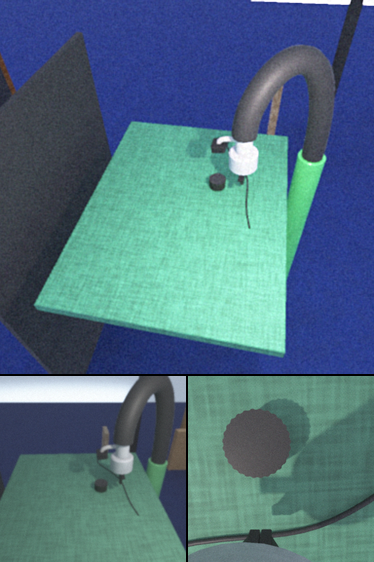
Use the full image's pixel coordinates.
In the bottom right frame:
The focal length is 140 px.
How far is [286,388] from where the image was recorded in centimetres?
13.3

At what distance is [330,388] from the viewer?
13.6 centimetres

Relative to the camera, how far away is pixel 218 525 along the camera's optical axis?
149 millimetres

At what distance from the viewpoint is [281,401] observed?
13.4 centimetres

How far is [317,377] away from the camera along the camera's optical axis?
0.134 metres

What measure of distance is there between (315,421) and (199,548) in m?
0.182

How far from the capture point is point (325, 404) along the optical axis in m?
0.138

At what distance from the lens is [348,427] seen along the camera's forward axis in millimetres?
143

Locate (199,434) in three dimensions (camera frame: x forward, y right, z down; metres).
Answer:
(0.132, -0.080, -0.033)

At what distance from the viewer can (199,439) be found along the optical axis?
13.3 centimetres

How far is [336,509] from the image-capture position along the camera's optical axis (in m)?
0.156

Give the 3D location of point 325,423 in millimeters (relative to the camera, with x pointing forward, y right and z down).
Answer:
(141, 43, -44)

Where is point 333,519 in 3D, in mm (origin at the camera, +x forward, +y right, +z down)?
(152, 54, 53)
